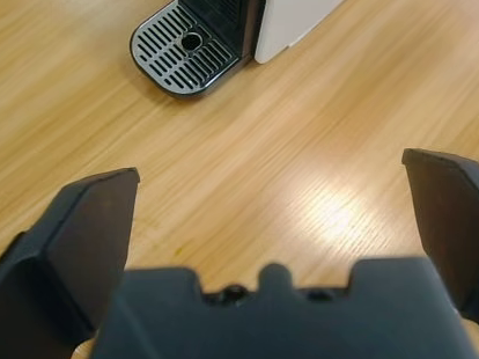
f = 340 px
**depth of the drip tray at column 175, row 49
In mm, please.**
312

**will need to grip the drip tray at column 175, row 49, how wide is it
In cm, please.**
8.5

